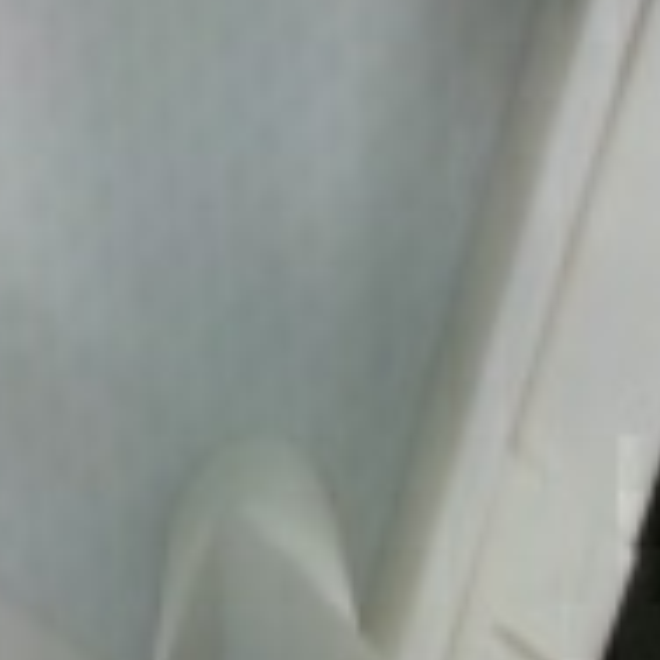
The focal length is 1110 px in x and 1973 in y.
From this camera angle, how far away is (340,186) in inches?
7.51

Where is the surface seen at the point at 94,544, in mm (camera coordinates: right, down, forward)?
(-42, 22, 195)

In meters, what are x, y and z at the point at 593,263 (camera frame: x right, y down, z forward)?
(0.039, -0.006, 0.169)

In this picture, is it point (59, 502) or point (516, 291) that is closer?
point (516, 291)

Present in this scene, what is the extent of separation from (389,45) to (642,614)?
0.246 ft

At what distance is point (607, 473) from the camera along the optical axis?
172mm

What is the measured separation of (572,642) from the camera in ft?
0.573

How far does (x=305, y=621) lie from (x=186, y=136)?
0.059m

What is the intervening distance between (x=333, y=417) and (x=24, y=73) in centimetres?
6.3

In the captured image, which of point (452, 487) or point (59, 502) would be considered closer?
point (452, 487)

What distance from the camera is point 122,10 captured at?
7.26 inches

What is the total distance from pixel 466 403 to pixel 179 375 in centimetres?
5.1

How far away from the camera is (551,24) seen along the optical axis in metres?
0.180

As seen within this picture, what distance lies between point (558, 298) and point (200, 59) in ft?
0.206

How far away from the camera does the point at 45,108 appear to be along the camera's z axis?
18.5 centimetres

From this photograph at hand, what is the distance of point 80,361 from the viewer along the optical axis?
0.191 meters

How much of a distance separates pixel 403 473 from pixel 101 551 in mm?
54

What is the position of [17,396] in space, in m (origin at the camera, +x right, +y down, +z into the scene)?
(-0.055, 0.007, 0.191)

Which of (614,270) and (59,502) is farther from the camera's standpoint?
(59,502)

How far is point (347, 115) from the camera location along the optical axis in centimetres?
18.9

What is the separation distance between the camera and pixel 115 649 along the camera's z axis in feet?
0.648
